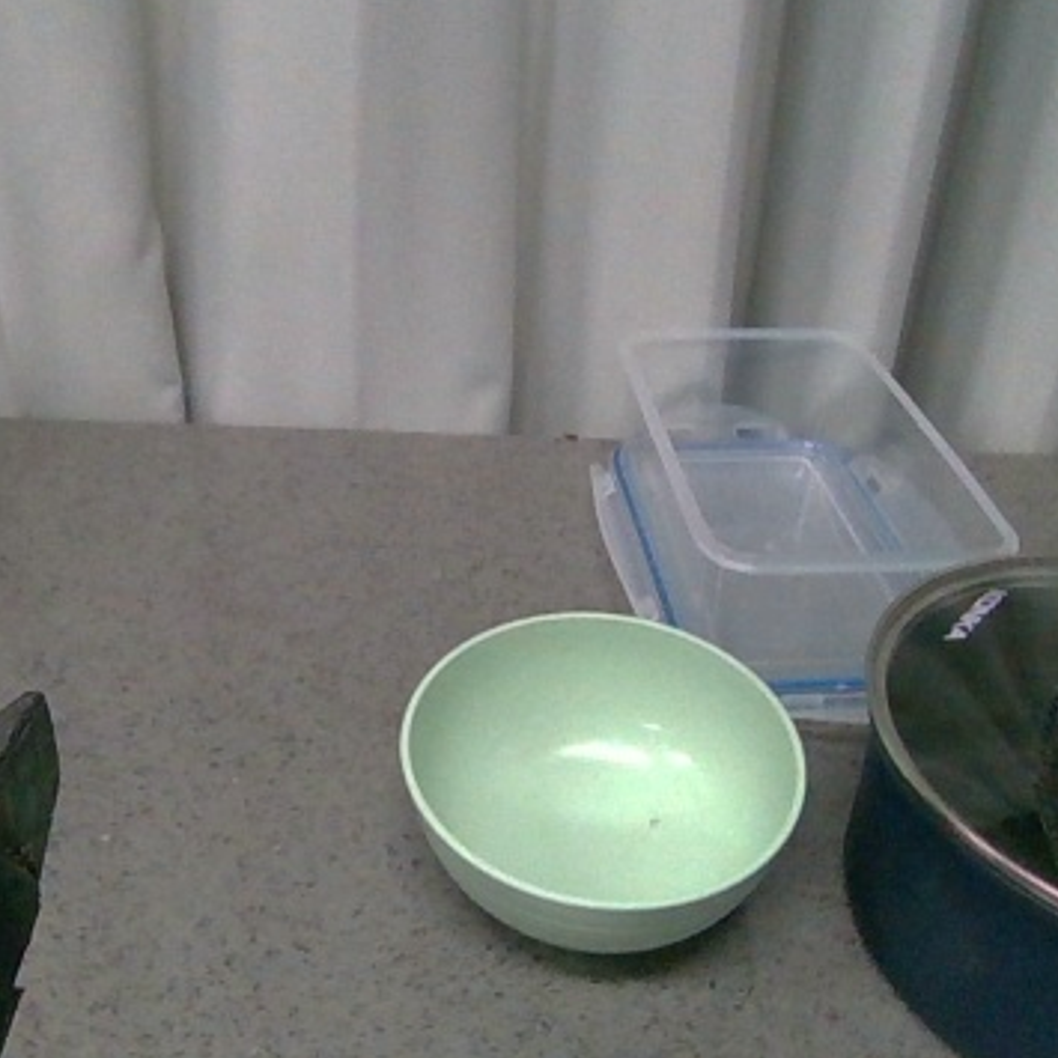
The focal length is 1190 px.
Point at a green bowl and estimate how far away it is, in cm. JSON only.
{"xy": [600, 779], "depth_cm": 44.2}
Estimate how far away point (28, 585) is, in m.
0.565
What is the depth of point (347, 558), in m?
0.581
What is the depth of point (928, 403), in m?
0.697
